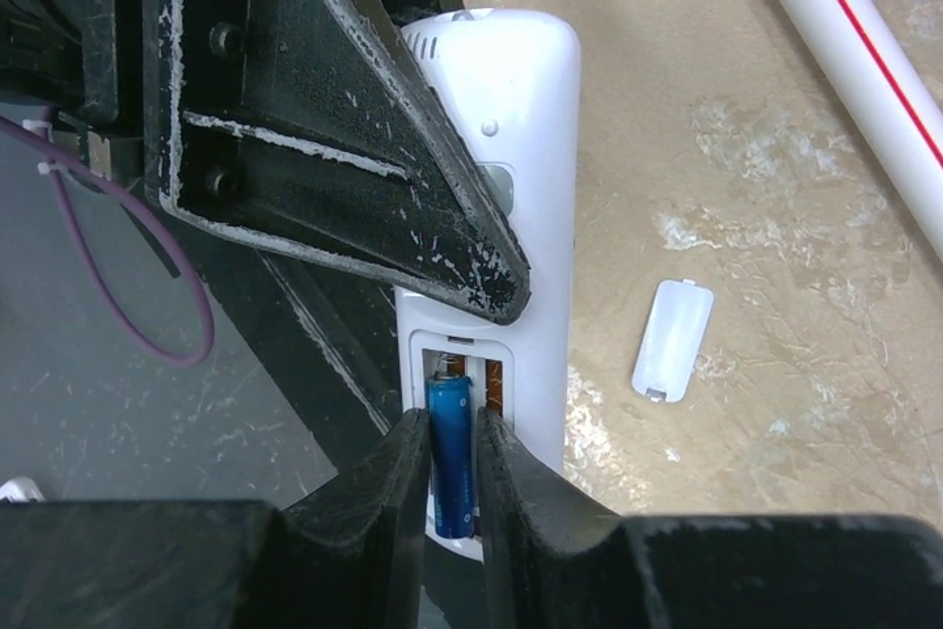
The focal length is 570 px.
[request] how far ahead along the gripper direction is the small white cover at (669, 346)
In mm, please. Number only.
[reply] 107
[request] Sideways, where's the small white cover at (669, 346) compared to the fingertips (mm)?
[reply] 110 to the right
